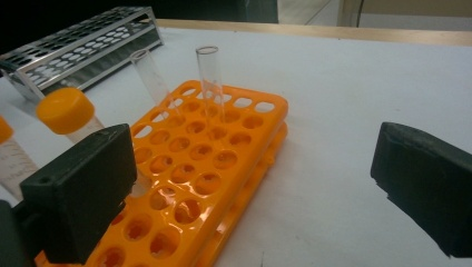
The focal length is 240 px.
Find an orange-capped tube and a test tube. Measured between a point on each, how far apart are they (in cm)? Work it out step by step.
Orange-capped tube: pixel (65, 108), depth ≈ 10.4 cm
Test tube: pixel (207, 52), depth ≈ 15.8 cm
Offset across the image ≈ 7.0 cm
Depth offset = 15.8 - 10.4 = 5.4 cm
Straight-line distance = sqrt(offset across the image^2 + depth offset^2) = sqrt(7.0^2 + 5.4^2) = 8.8 cm
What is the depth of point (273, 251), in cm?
17.3
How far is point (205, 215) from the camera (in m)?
0.146
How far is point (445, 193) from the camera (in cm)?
6.2
